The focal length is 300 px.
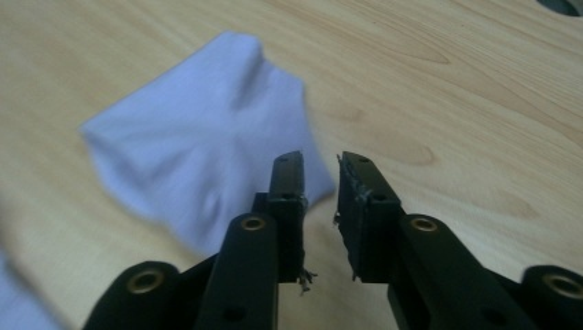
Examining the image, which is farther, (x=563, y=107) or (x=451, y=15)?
(x=451, y=15)

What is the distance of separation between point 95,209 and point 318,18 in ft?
0.53

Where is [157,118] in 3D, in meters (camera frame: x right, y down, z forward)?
(-0.056, -0.020, 0.126)

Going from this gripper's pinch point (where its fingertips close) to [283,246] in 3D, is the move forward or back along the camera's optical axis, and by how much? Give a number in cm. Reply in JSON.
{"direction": "back", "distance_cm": 3.8}

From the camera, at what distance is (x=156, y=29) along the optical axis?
0.18 metres

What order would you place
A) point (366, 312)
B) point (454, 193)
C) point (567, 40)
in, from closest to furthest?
point (366, 312), point (454, 193), point (567, 40)

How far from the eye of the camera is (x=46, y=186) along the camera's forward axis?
0.14m

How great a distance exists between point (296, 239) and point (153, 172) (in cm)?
6.8

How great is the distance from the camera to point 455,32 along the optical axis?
185 millimetres

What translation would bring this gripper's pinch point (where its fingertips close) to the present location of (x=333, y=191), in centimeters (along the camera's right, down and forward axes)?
(1.1, 0.4, 2.7)

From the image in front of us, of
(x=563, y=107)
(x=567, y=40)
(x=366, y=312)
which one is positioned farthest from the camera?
(x=567, y=40)

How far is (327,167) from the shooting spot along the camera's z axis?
0.474 feet

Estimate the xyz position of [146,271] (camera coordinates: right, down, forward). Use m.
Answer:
(-0.028, 0.021, 0.058)

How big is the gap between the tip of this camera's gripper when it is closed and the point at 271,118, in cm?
4.3

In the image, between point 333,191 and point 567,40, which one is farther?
point 567,40

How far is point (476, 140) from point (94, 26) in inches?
8.96

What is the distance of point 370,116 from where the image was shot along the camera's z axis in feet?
0.52

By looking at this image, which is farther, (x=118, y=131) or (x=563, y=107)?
(x=563, y=107)

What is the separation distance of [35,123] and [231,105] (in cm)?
10.6

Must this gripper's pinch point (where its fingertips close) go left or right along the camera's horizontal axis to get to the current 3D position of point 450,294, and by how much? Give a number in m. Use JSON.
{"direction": "right", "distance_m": 0.016}

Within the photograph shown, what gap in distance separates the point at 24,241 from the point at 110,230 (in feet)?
0.12

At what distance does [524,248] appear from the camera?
0.436 ft

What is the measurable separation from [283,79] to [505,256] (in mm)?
132

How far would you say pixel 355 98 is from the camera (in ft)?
0.53

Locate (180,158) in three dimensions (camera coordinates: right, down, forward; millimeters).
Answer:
(-43, -3, 117)

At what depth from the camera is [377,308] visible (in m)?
0.12

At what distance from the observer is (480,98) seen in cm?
16.5
